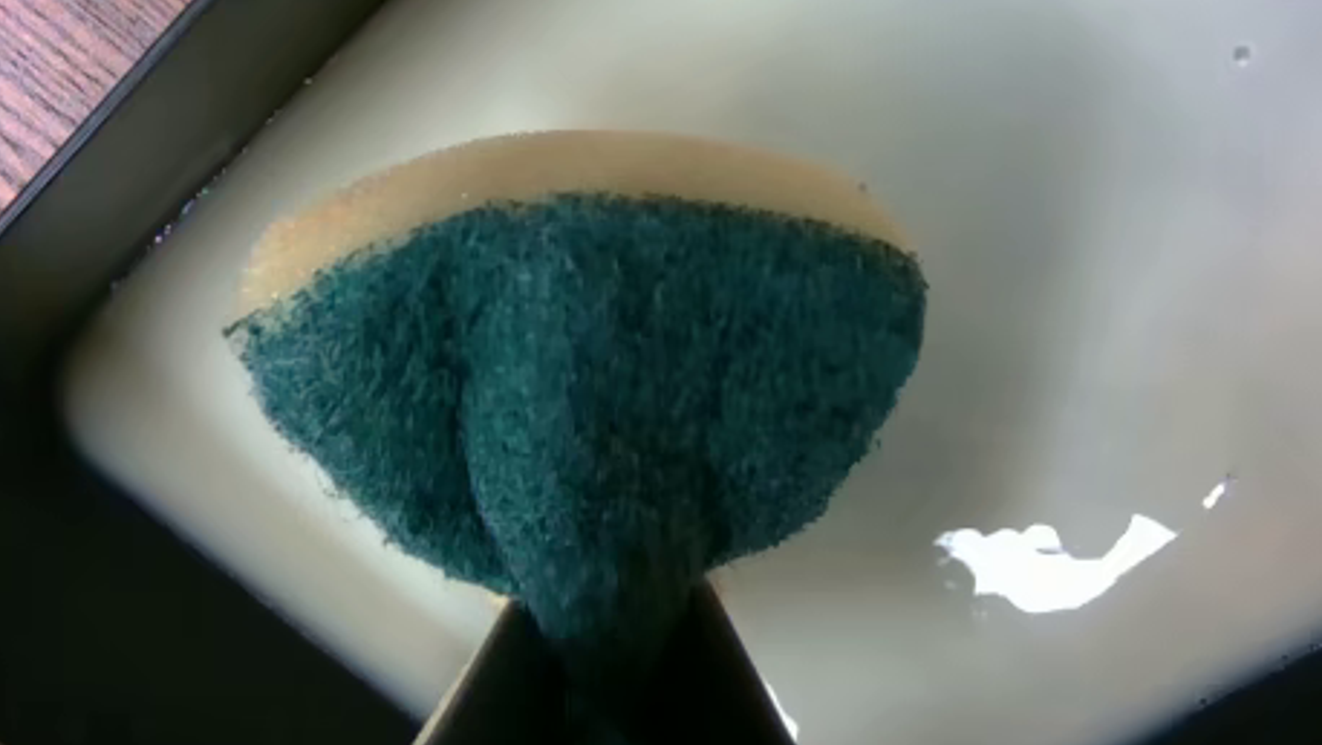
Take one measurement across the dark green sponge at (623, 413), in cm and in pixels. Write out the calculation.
Real span ≈ 4.6 cm
Endpoints: (435, 565), (849, 232)
Apparent span = sqrt((849 - 435)^2 + (565 - 232)^2) = 531 px
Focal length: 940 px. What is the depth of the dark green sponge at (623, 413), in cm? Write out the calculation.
Distance = focal length * real span / apparent span = 940 * 4.6 / 531 = 8.1 cm
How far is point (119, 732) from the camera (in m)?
0.129
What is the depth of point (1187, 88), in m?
0.123
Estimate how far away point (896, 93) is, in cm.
12.4
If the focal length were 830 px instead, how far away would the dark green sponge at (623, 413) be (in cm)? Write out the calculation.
Distance = focal length * real span / apparent span = 830 * 4.6 / 531 = 7.2 cm
